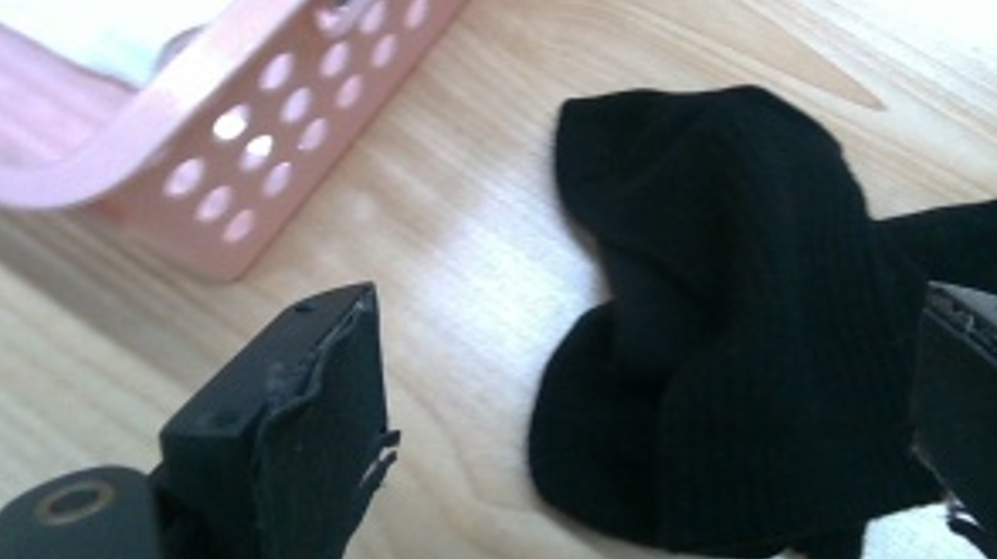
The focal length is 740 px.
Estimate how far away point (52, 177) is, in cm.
12.2
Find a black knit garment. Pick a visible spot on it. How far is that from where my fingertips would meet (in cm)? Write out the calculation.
Where the fingertips would meet: at (640, 326), depth ~ 11.2 cm
Black knit garment: at (720, 435), depth ~ 18.2 cm
Ahead = object depth - fingertip depth = 18.2 - 11.2 = 7.0 cm
Right of the fingertips ~ 2.5 cm
Down from the fingertips ~ 3.1 cm
Total distance = sqrt(ahead**2 + right**2 + down**2) = sqrt(7.0**2 + 2.5**2 + 3.1**2) = 8.1 cm
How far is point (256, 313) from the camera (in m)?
0.20
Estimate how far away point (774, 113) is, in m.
0.20
